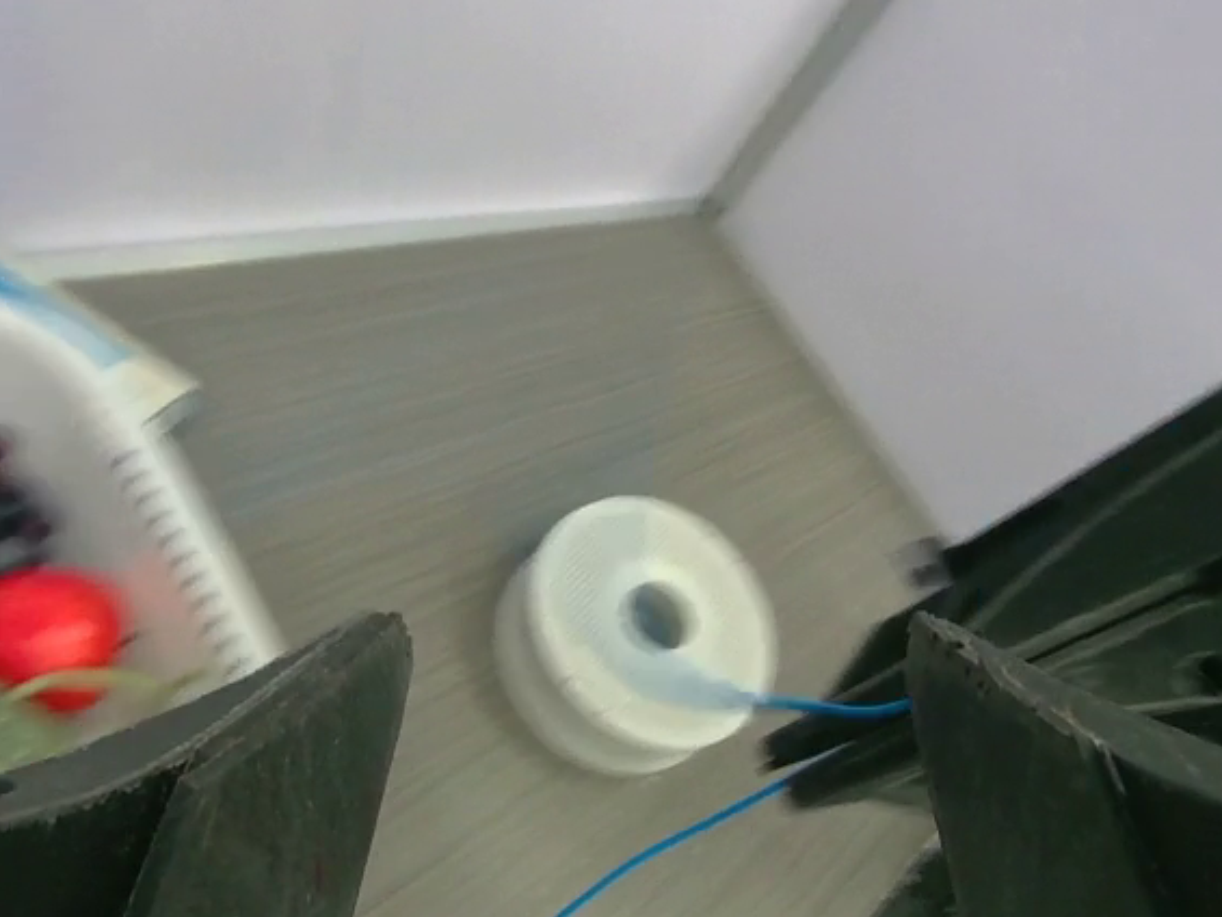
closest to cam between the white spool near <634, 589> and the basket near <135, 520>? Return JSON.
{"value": "basket"}
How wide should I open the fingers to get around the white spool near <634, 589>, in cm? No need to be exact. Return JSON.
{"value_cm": 22}
